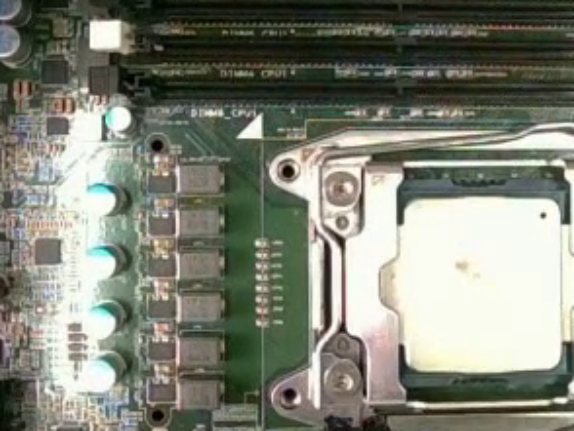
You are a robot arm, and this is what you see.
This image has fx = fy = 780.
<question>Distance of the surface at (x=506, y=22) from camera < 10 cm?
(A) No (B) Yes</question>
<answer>A</answer>
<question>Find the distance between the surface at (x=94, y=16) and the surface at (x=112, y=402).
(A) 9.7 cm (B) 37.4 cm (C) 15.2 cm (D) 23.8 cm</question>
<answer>A</answer>
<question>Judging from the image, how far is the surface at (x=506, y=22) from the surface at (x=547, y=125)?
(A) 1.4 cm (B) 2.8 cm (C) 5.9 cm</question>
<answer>B</answer>
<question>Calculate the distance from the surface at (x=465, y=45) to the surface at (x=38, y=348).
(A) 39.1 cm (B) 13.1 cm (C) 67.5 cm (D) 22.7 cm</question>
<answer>B</answer>
